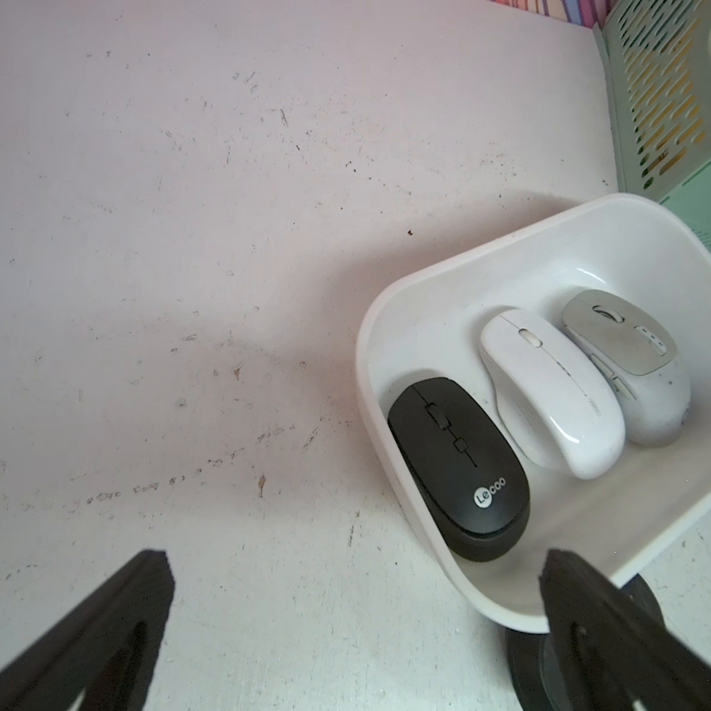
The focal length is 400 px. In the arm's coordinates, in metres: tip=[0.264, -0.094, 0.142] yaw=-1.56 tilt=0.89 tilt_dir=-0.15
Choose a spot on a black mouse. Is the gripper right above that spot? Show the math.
Black mouse: pixel (464, 465)
Going straight down, the gripper lands at: (307, 552)
Error right in the image: about 0.079 m
Error up in the image: about 0.039 m
Image right, in the arm's axes = (cos(yaw), sin(yaw)) = (cos(-1.56), sin(-1.56)) = (0.011, -1.000)
Image up, in the arm's axes = (-sin(yaw), cos(yaw)) = (1.000, 0.011)
Move = error right * image right + error up * image up = 0.079 * (0.011, -1.000) + 0.039 * (1.000, 0.011) = (0.040, -0.079) m
Goal = tip + move = (0.264, -0.094) + (0.040, -0.079) = (0.304, -0.173) m
Length of the move = sqrt(0.040^2 + (-0.079)^2) = 0.089 m
Lined up (within 0.02 m)? 0.089 >= 0.02, so no
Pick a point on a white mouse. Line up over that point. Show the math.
White mouse: pixel (559, 408)
Going straight down, the gripper lands at: (307, 552)
Error right in the image: about 0.141 m
Error up in the image: about 0.070 m
Image right, in the arm's axes = (cos(yaw), sin(yaw)) = (cos(-1.56), sin(-1.56)) = (0.011, -1.000)
Image up, in the arm's axes = (-sin(yaw), cos(yaw)) = (1.000, 0.011)
Move = error right * image right + error up * image up = 0.141 * (0.011, -1.000) + 0.070 * (1.000, 0.011) = (0.072, -0.140) m
Goal = tip + move = (0.264, -0.094) + (0.072, -0.140) = (0.336, -0.234) m
Length of the move = sqrt(0.072^2 + (-0.140)^2) = 0.157 m
Already lined up (within 0.02 m)? 0.157 >= 0.02, so no
